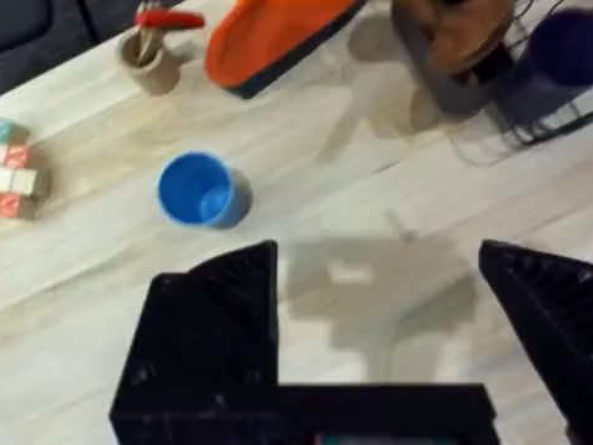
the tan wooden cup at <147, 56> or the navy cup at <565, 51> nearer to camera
The navy cup.
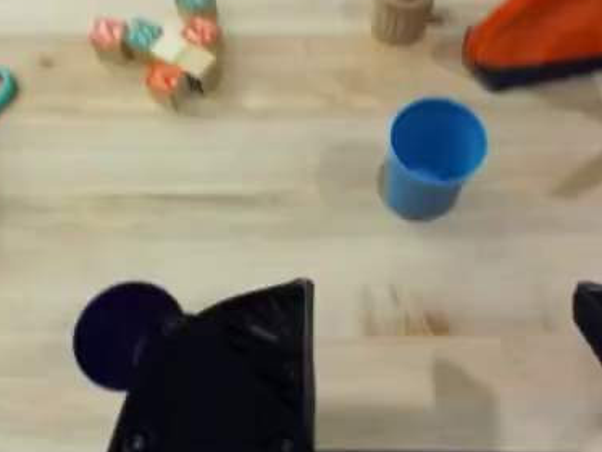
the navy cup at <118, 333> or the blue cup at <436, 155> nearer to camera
The navy cup.
